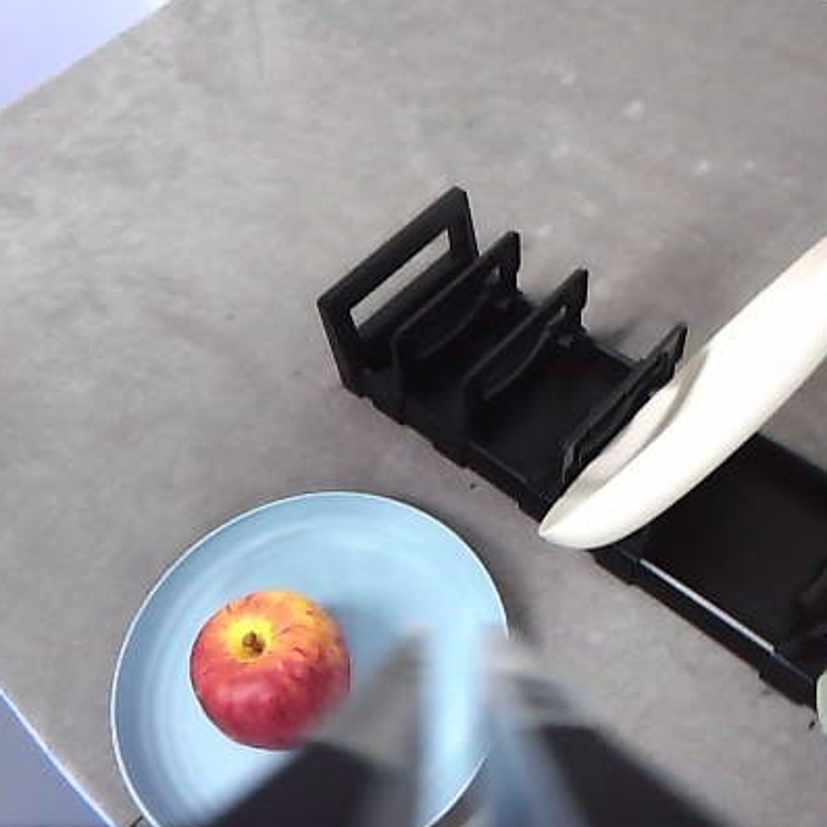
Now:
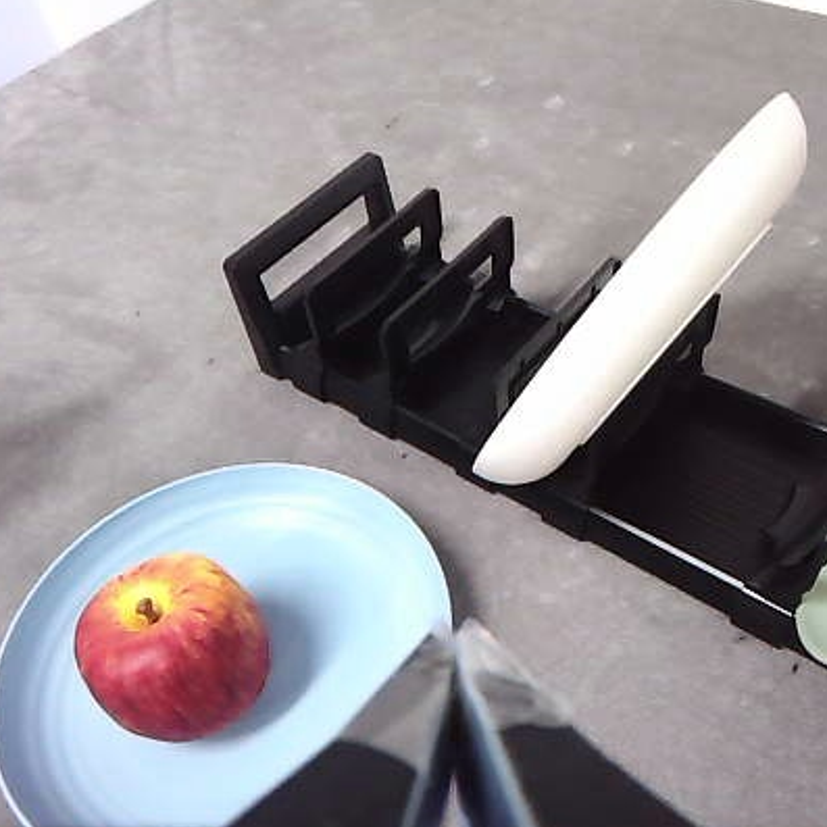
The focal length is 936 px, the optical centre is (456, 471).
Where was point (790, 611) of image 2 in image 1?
[812, 679]
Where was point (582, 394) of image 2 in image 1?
[644, 507]
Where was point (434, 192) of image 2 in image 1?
[515, 233]
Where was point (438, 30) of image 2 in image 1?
[523, 14]
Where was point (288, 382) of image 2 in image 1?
[368, 400]
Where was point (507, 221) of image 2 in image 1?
[583, 274]
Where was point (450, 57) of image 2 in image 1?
[534, 48]
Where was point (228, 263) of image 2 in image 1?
[321, 300]
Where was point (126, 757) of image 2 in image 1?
[226, 755]
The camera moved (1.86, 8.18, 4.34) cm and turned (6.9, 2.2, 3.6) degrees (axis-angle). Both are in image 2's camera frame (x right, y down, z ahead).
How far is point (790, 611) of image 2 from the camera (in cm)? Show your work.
In image 1: (812, 679)
Lens distortion: small
Without the rotation = (812, 679) rotated by (-6.9, -2.2, -3.6) degrees = (799, 775)
Parallax in y = 775 − 611 = 164 px
Pixels from centre = 775 − 471 = 304 px
Depth = (focal length × move down − pixels from centre × move ahead) / parallax = (936 × 8.18 − 304 × 4.34) / 164 = (7656.48 − 1319.36) / 164 = 6337.12 / 164 = 38.6 cm
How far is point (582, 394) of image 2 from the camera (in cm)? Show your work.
In image 1: (644, 507)
Lens distortion: small
Without the rotation = (644, 507) rotated by (-6.9, -2.2, -3.6) degrees = (614, 609)
Parallax in y = 609 − 394 = 215 px
Pixels from centre = 609 − 471 = 138 px
Depth = (focal length × move down − pixels from centre × move ahead) / parallax = (936 × 8.18 − 138 × 4.34) / 215 = (7656.48 − 598.92) / 215 = 7057.56 / 215 = 32.8 cm
